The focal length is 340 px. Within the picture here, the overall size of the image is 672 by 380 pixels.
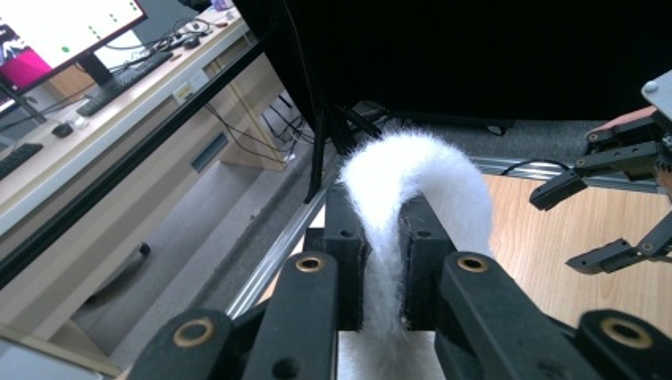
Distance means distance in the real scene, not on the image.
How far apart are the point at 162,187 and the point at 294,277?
4.872 feet

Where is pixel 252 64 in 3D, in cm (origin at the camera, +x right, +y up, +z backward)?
(-39.6, 60.5, -165.2)

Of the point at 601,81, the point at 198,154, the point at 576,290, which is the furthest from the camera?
the point at 198,154

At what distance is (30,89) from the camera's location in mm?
1313

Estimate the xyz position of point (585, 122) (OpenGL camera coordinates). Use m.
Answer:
(1.005, 0.268, -1.364)

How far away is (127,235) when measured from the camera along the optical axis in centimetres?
130.5

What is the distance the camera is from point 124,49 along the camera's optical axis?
1685mm

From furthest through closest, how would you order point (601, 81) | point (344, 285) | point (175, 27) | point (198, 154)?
point (175, 27) > point (198, 154) > point (601, 81) > point (344, 285)

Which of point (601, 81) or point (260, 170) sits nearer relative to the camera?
point (601, 81)

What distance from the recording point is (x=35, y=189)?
103.7 cm

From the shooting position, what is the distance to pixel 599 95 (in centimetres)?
117.9

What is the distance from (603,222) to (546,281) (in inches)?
4.82

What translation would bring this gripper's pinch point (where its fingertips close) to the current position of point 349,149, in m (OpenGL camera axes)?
(0.064, 0.210, -1.645)

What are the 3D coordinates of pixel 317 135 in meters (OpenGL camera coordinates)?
(-0.078, 0.248, -1.581)

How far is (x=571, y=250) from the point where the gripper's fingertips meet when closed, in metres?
0.471

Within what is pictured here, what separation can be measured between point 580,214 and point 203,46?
4.706 ft

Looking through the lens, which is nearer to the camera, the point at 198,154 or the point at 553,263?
the point at 553,263

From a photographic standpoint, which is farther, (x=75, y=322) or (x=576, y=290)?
(x=75, y=322)

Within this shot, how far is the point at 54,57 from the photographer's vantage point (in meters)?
1.339

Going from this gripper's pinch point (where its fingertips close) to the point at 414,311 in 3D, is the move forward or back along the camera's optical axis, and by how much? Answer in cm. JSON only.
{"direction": "back", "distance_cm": 2.9}

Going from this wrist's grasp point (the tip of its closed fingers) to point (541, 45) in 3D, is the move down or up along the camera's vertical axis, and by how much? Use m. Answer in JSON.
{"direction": "up", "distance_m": 0.488}

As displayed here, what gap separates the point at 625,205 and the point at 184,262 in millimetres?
1650

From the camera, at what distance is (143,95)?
126.4 centimetres

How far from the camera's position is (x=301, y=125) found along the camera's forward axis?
2084 mm

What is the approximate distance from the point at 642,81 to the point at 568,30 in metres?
0.297

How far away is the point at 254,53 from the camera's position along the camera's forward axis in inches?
47.93

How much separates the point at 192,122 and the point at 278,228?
0.588 metres
